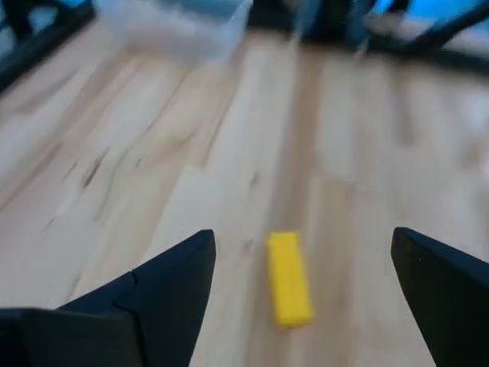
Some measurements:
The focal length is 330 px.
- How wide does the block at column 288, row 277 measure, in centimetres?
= 3.0
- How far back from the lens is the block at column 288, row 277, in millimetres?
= 258
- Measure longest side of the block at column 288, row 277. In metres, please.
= 0.077
